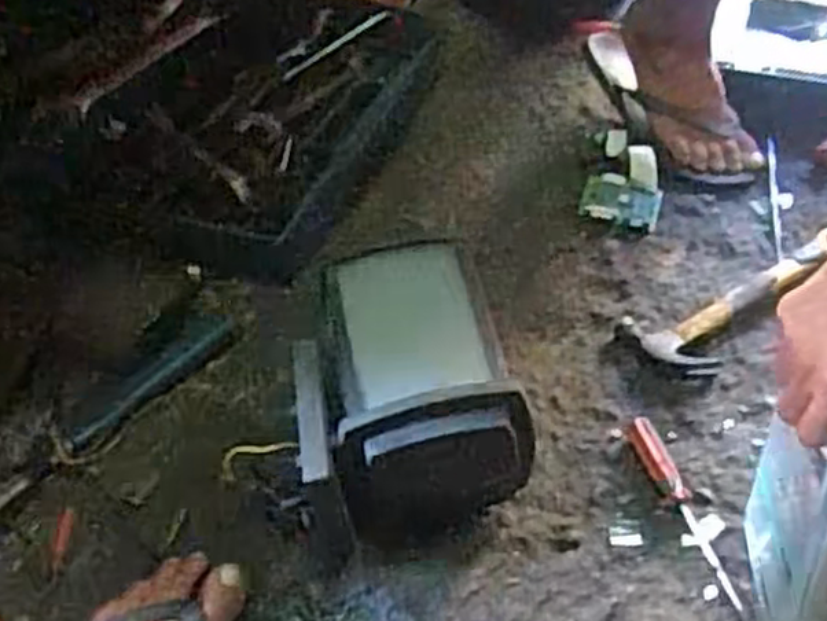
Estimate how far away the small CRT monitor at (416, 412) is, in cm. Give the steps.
Opposite edges: (430, 241), (428, 535)
True size parallel to the image plane: about 24.5 cm
Apparent size = sqrt((430 - 428)^2 + (535 - 241)^2) = 294 px
Focal length: about 1000 px
Depth = focal length * true size / apparent size = 1000 * 24.5 / 294 = 83.3 cm
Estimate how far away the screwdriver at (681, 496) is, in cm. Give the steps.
Opposite edges: (632, 418), (746, 617)
True size parallel to the image plane: about 19.1 cm
Apparent size = sqrt((746 - 632)^2 + (617 - 418)^2) = 229 px
Depth = focal length * true size / apparent size = 1000 * 19.1 / 229 = 83.4 cm
